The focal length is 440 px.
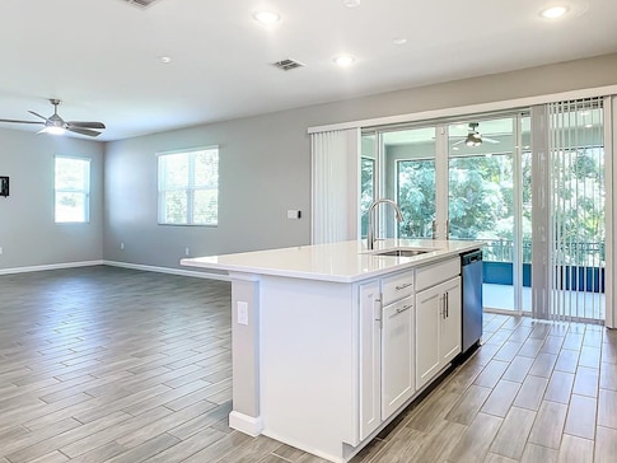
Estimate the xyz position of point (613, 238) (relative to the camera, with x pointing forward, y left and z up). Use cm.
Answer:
(417, -297, -6)

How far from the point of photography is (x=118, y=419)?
8.31 ft

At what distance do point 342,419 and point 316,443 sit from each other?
8.9 inches

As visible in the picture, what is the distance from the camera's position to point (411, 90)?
17.7 feet

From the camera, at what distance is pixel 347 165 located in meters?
5.87

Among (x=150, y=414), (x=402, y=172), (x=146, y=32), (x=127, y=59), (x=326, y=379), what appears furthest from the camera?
(x=402, y=172)

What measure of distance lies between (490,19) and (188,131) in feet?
19.3

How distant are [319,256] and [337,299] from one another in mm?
686

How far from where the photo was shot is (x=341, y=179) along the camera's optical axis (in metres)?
5.95

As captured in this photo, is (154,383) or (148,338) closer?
(154,383)

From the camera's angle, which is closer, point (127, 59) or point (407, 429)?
point (407, 429)

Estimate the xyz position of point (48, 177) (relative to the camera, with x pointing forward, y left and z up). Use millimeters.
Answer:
(8774, 5171, 1091)

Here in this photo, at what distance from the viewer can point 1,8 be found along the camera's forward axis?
3.21m

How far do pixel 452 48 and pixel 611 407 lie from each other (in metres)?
3.16

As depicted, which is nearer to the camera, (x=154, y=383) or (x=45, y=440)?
(x=45, y=440)

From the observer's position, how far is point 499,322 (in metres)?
4.61

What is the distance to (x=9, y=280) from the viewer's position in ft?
24.6

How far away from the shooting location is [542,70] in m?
4.50

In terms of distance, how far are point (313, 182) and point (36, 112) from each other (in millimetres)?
4427

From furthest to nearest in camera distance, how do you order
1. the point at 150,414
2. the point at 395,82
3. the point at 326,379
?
1. the point at 395,82
2. the point at 150,414
3. the point at 326,379

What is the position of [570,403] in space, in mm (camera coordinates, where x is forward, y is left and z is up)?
(2643, -1588, -1040)

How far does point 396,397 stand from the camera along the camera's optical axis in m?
2.35

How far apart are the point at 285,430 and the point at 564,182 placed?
3.80 meters
